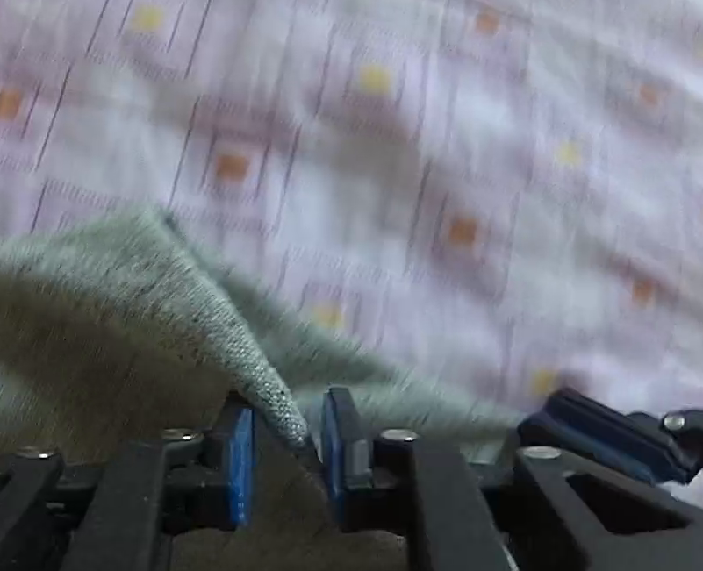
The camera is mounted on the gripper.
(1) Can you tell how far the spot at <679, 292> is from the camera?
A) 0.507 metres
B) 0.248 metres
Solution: B
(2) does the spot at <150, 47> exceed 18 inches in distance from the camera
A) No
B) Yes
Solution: A
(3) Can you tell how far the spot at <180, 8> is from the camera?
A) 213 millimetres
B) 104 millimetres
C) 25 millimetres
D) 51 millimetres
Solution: A
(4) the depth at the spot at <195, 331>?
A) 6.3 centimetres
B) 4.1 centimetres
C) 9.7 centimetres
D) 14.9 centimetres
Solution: D
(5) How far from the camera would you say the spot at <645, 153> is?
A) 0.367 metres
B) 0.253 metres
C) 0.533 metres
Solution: B
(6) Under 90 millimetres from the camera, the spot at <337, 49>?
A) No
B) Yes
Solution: A
